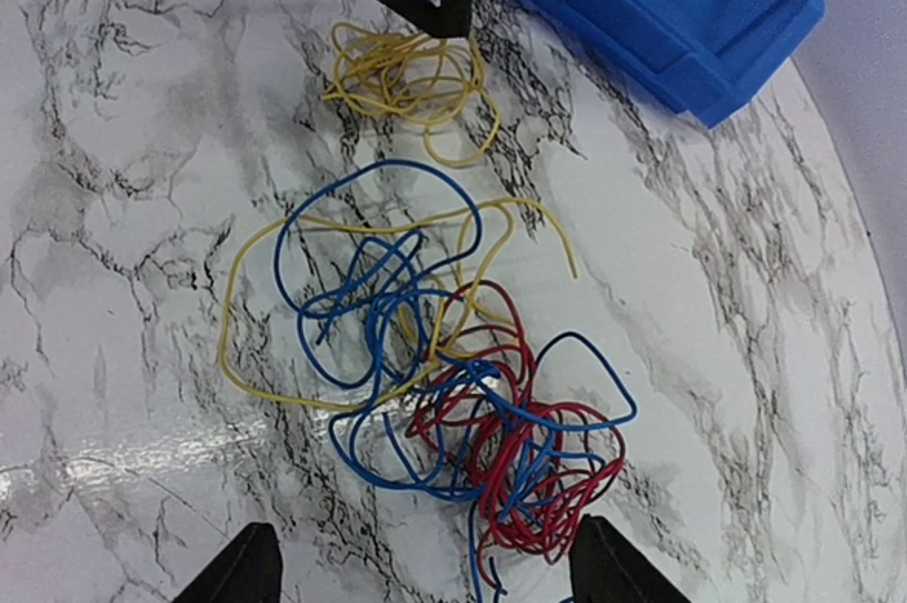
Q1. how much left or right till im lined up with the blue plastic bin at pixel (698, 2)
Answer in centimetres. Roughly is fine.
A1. Right 21 cm.

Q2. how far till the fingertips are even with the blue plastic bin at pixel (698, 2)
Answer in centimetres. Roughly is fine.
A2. 33 cm.

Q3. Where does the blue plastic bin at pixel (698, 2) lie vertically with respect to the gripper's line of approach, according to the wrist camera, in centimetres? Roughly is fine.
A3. Up 14 cm.

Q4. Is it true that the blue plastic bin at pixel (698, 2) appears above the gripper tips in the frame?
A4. Yes.

